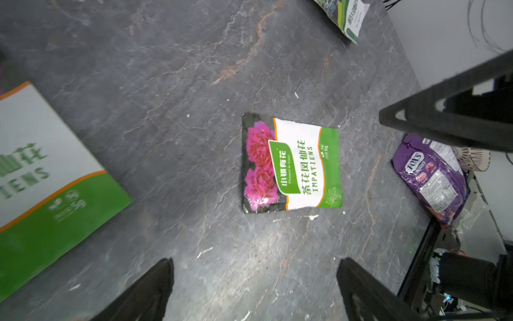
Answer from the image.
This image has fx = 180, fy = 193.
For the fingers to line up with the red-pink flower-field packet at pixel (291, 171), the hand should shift 44 mm right.
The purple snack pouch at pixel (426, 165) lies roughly 377 mm from the fingertips.
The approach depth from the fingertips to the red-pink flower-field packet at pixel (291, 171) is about 125 mm.
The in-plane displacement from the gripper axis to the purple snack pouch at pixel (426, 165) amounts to 303 mm right and 58 mm down.
